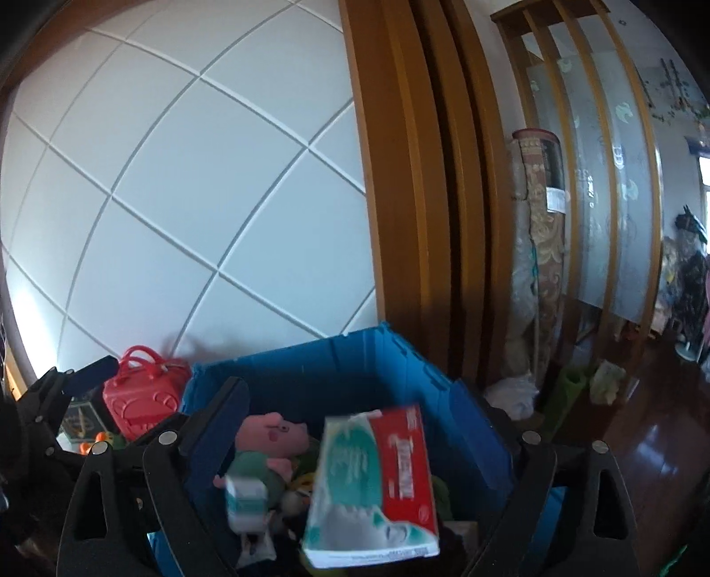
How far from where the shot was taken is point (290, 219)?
0.707 m

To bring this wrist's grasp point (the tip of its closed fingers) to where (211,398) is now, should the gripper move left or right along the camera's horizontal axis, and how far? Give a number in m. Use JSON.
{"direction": "left", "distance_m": 0.263}

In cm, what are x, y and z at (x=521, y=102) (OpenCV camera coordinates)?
(80.7, -94.6, 83.5)

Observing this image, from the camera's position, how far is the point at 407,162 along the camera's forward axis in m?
0.645

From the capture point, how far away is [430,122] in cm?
58.7

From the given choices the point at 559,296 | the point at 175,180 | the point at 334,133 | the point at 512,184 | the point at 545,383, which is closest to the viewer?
the point at 175,180

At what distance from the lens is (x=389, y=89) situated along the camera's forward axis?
565 mm

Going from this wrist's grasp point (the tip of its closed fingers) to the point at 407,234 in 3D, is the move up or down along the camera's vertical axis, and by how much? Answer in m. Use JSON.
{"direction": "up", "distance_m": 0.220}

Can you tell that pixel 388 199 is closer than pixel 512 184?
Yes

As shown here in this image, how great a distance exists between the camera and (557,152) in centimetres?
71.1

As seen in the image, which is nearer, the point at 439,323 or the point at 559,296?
the point at 439,323

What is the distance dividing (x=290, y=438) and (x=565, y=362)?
1.305 meters

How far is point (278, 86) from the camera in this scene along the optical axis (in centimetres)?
57.1

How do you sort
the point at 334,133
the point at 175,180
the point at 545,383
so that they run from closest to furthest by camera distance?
the point at 175,180 → the point at 334,133 → the point at 545,383

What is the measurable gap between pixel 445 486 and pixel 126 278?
0.893 meters

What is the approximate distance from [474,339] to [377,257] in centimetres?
44.4

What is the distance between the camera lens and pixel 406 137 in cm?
62.2

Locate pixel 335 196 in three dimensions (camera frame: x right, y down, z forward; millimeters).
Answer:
(-42, -299, 727)

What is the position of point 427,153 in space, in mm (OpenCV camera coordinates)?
(200, -388, 613)

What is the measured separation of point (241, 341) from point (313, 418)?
0.341 metres

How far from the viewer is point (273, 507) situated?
1.078ft

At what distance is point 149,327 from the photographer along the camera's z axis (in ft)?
2.122

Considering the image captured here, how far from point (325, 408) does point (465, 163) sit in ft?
2.417

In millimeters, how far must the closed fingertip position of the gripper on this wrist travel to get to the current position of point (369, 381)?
479

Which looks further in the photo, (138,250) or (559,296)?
(559,296)

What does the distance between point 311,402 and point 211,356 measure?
15.13 inches

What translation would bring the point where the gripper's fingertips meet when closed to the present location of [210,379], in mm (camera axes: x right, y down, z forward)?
(-276, 113, 344)
